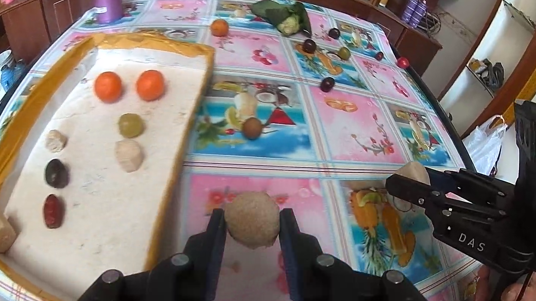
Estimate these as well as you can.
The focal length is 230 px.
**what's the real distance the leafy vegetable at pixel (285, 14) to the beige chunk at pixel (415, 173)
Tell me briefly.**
About 36.6 cm apart.

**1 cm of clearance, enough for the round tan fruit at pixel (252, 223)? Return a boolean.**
false

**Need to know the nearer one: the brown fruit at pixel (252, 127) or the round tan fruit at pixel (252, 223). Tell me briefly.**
Should be the round tan fruit.

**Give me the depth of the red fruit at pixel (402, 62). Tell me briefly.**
45.1 cm, roughly.

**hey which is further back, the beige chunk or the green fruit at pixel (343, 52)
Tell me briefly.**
The green fruit is the more distant one.

